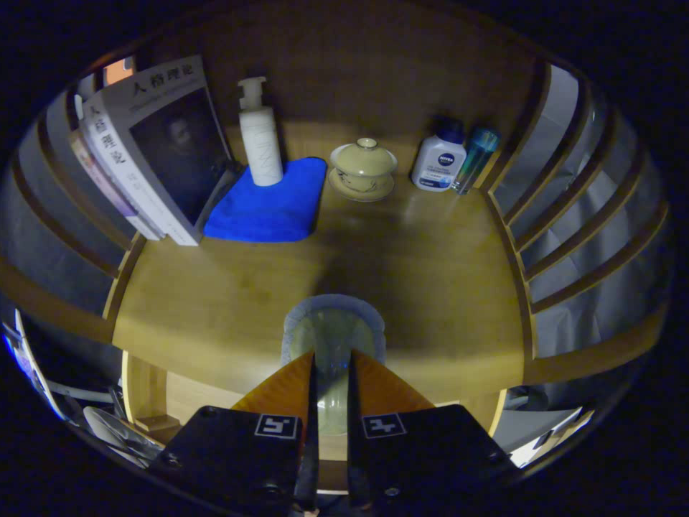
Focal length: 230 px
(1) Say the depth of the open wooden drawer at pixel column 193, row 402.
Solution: about 23.2cm
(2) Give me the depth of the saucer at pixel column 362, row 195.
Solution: about 28.3cm
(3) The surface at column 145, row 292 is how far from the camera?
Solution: about 21.0cm
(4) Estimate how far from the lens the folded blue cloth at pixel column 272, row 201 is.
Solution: about 26.9cm
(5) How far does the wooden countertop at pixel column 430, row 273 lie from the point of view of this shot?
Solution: about 24.5cm
